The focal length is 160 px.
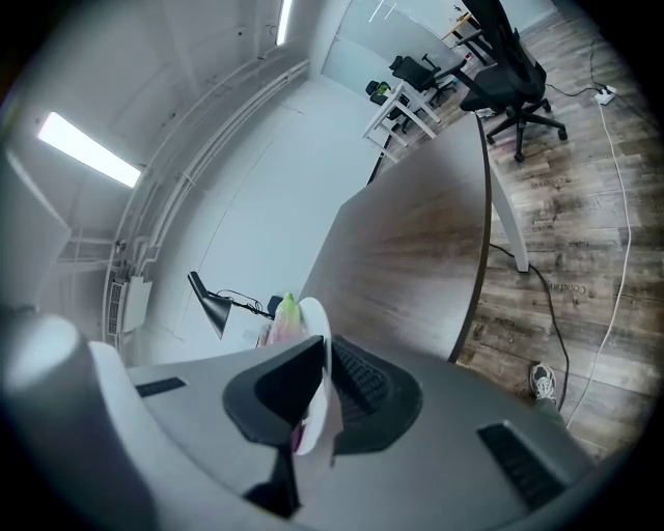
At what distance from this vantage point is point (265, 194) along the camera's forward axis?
249.7 centimetres

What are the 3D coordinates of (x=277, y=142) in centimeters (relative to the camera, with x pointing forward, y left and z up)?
(249.2, 101.9, 229.2)

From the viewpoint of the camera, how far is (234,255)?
238.8cm

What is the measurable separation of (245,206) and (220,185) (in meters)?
0.642

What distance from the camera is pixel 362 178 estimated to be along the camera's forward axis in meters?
2.970

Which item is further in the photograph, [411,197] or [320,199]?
[320,199]

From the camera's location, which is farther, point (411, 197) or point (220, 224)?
point (220, 224)

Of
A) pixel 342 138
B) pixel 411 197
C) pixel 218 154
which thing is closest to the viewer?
pixel 411 197

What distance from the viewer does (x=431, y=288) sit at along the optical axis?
0.629 ft

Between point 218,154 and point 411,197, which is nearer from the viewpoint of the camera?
point 411,197

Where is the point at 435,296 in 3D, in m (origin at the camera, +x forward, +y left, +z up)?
(0.181, -0.136, -0.044)

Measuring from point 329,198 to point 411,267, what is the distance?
9.303 ft

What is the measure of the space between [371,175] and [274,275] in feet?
9.121

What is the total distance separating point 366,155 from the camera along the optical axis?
296.4 cm

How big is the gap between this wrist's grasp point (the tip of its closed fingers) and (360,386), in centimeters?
4.4

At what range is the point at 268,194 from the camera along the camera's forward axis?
8.236 feet

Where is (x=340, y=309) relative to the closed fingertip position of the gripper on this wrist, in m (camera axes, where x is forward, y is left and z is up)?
(0.291, -0.033, -0.070)

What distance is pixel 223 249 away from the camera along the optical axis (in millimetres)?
2325

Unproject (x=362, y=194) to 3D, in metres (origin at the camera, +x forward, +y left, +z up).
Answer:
(0.673, -0.144, 0.308)

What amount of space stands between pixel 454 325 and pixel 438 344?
30 millimetres

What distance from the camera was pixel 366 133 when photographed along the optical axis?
6.160 ft

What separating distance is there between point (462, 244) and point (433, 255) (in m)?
0.047

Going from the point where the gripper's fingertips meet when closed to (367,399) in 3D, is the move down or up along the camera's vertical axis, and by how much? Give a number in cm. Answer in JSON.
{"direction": "down", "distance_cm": 1.9}

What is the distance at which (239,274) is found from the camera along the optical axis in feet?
7.917

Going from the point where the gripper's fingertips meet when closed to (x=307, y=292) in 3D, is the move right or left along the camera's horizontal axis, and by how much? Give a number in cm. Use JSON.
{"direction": "left", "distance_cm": 11.0}

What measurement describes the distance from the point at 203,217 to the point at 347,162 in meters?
2.869

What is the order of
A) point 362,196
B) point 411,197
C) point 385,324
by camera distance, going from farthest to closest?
1. point 362,196
2. point 411,197
3. point 385,324
